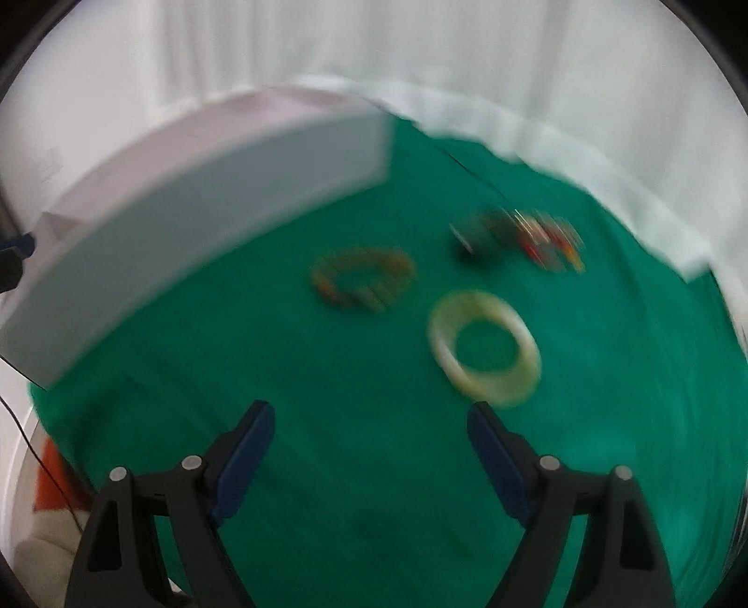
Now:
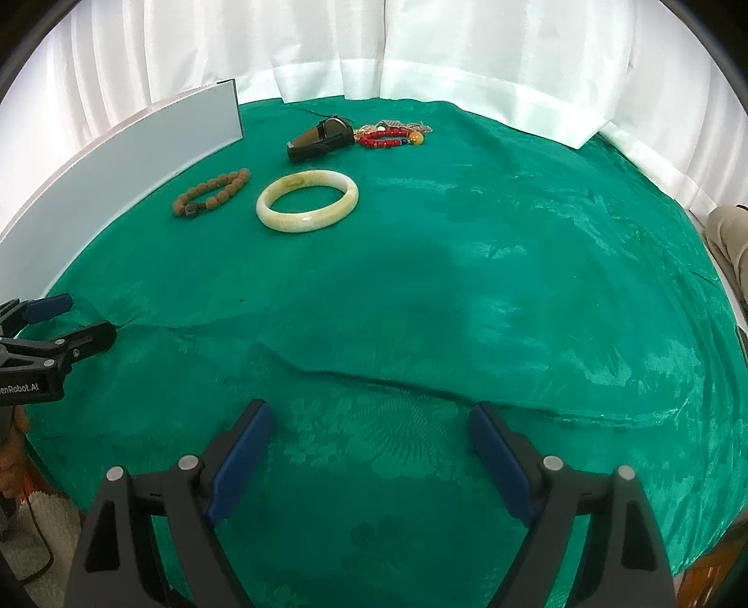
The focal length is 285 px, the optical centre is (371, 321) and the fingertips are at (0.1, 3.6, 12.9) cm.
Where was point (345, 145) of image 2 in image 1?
[507, 247]
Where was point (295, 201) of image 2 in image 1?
[475, 347]
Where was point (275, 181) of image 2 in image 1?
[446, 296]
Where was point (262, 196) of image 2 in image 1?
[436, 319]
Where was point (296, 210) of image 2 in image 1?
[479, 364]
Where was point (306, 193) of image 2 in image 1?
[484, 335]
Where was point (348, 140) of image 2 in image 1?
[511, 241]
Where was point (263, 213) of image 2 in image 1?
[445, 360]
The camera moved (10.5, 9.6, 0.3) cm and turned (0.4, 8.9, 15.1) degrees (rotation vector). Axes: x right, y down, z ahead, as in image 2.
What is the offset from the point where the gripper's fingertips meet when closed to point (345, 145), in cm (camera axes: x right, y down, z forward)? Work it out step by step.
Match in image 1: (507, 247)
Lens distortion: too large to triangulate
Depth by eye: about 26.0 cm
Right of the camera: about -2.8 cm
Down from the camera: about -18.6 cm
From the fingertips = (right, down, depth) - fingertips = (-2.8, -18.6, 26.0) - (0.1, 3.6, 12.9) = (-2.9, -22.2, 13.1) cm
Between the fingers? no
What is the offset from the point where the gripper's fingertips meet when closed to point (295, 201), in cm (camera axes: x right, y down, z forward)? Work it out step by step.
Match in image 1: (475, 347)
Lens distortion: too large to triangulate
Depth by eye: about 20.5 cm
Right of the camera: about -6.0 cm
Down from the camera: about -9.5 cm
From the fingertips = (right, down, depth) - fingertips = (-6.0, -9.5, 20.5) - (0.1, 3.6, 12.9) = (-6.1, -13.1, 7.6) cm
Between the fingers? no
